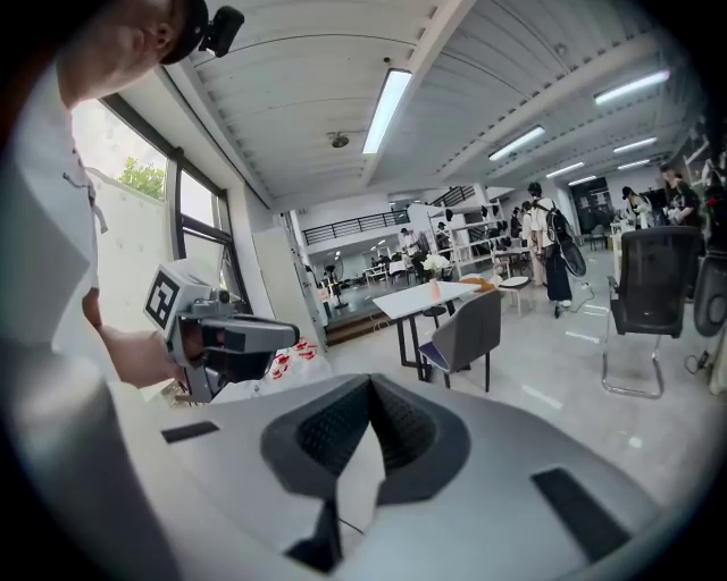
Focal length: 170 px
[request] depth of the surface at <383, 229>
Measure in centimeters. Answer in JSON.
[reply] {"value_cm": 441.5}
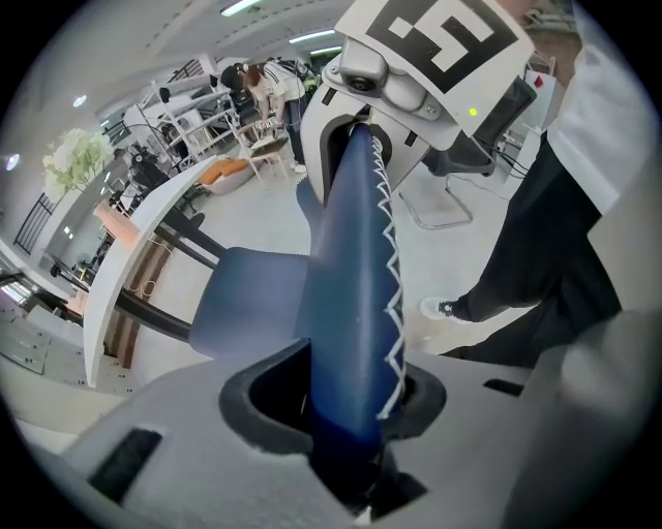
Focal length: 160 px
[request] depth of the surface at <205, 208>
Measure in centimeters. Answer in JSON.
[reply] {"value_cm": 182.4}
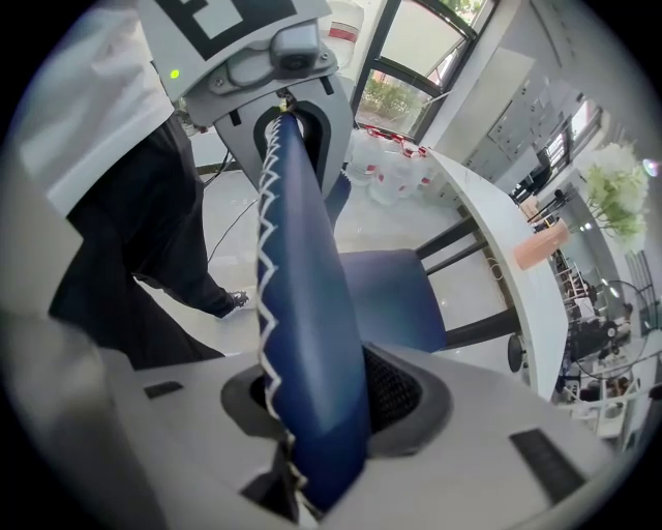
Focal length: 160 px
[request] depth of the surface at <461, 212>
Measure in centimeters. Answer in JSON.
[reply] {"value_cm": 174.4}
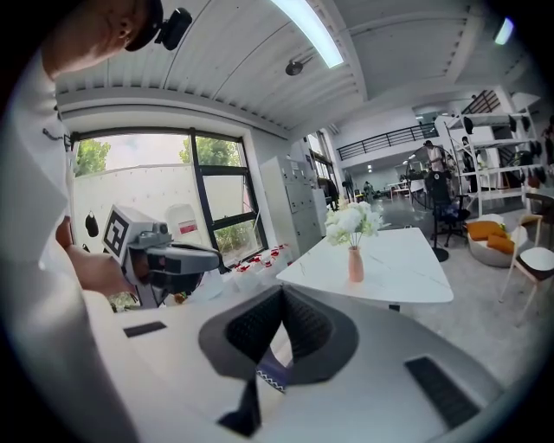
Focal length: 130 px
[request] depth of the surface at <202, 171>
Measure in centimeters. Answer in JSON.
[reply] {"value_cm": 162.6}
